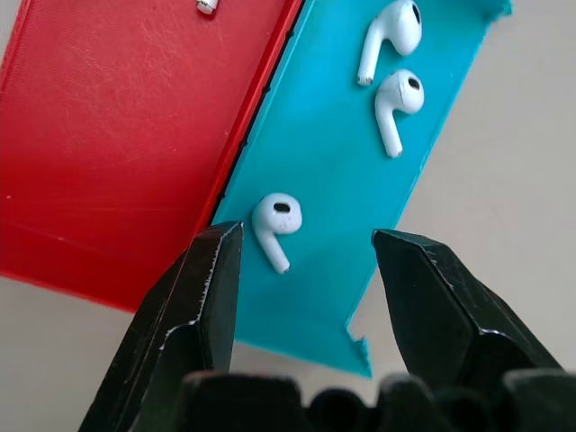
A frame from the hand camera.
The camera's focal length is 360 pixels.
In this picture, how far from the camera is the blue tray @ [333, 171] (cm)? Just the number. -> 13.7
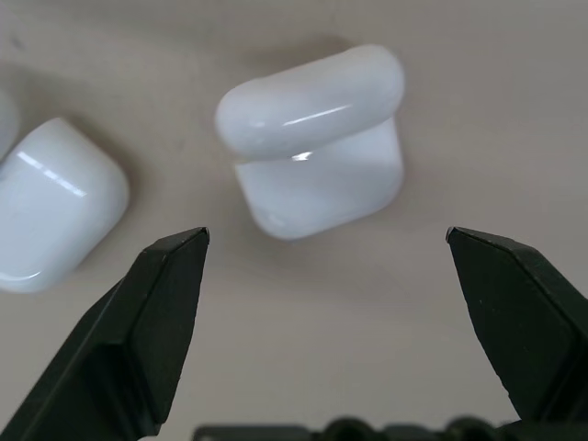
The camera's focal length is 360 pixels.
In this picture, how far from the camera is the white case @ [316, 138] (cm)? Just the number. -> 9.8
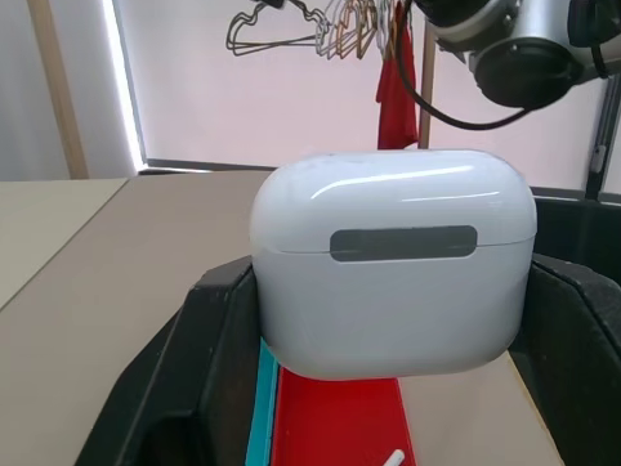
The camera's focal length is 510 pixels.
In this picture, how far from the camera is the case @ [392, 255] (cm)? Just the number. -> 8.4
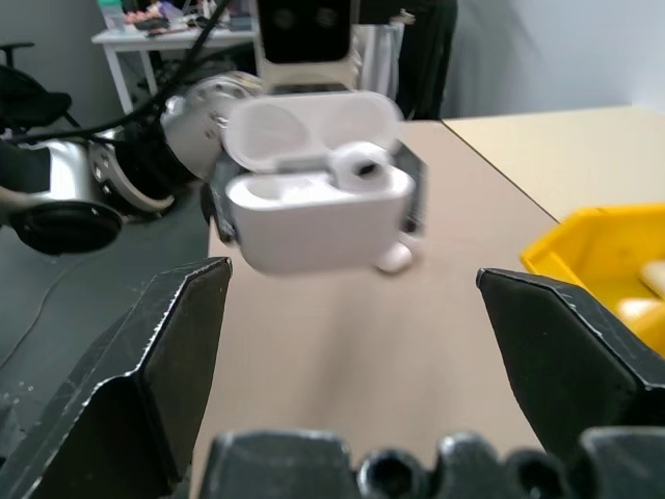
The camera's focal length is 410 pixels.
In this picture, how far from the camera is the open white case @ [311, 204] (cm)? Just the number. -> 11.2
